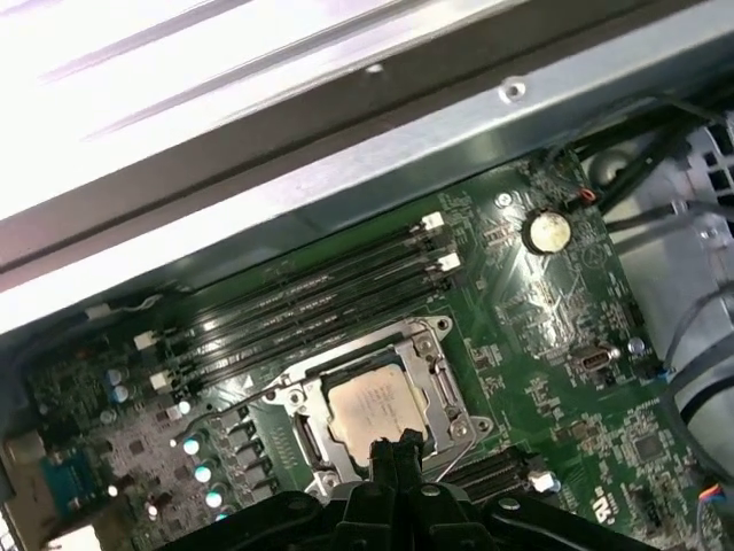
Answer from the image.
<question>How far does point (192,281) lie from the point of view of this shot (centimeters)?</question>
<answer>roughly 21.7 cm</answer>
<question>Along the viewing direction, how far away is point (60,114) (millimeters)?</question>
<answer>roughly 244 mm</answer>
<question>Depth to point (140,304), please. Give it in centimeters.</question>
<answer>roughly 20.9 cm</answer>
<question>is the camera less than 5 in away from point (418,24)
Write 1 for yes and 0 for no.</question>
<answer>0</answer>
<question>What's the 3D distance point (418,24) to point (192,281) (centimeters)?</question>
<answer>roughly 18.0 cm</answer>
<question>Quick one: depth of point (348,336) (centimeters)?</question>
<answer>roughly 23.1 cm</answer>
